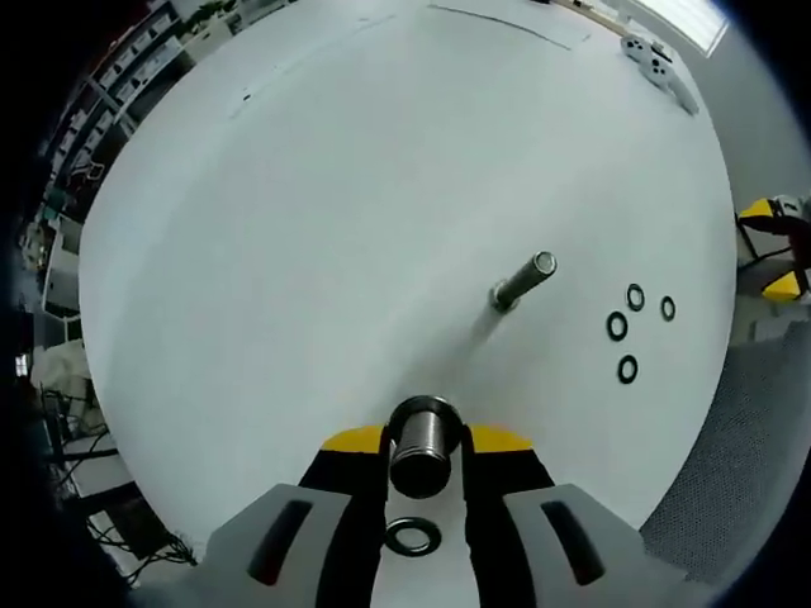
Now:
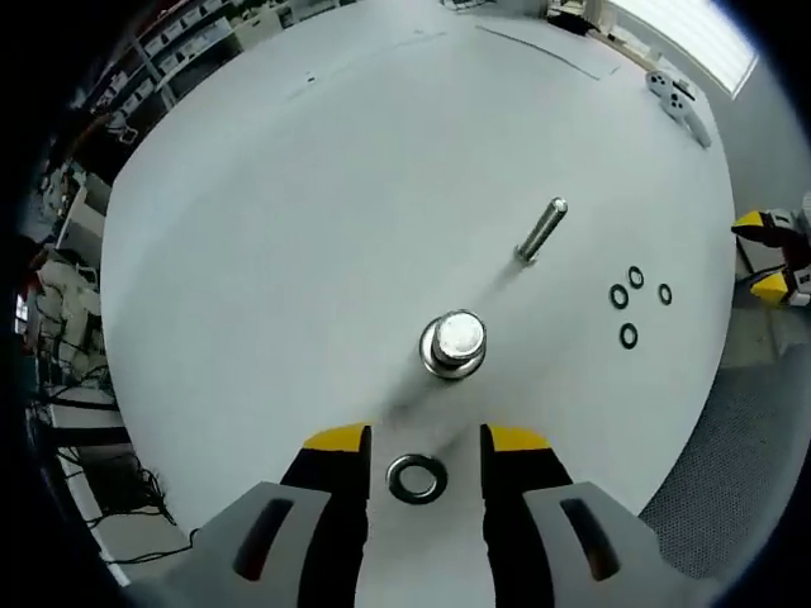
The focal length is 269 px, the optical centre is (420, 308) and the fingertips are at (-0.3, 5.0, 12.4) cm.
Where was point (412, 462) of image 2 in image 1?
[405, 525]
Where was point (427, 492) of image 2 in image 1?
[423, 546]
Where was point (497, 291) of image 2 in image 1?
[477, 338]
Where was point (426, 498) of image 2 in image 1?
[423, 551]
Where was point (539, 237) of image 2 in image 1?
[519, 290]
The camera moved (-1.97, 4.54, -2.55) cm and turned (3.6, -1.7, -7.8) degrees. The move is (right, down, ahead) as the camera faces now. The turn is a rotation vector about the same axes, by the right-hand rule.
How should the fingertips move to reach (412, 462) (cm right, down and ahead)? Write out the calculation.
Match in image 1: (405, 525)
Lens distortion: too large to triangulate
Depth: about 14.2 cm
Right of the camera: about -0.5 cm
Down from the camera: about 9.2 cm
From the fingertips = (right, down, depth) - fingertips = (-0.5, 9.2, 14.2) - (-0.3, 5.0, 12.4) = (-0.2, 4.2, 1.8) cm
If I closed now, would that point be between the fingertips? no
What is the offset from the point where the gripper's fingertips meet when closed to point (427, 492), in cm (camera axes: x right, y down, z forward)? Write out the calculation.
Match in image 1: (423, 546)
Lens distortion: too large to triangulate
Depth: about 13.7 cm
Right of the camera: about 0.5 cm
Down from the camera: about 11.3 cm
From the fingertips = (right, down, depth) - fingertips = (0.5, 11.3, 13.7) - (-0.3, 5.0, 12.4) = (0.8, 6.3, 1.3) cm
If I closed now, would that point be between the fingertips? no
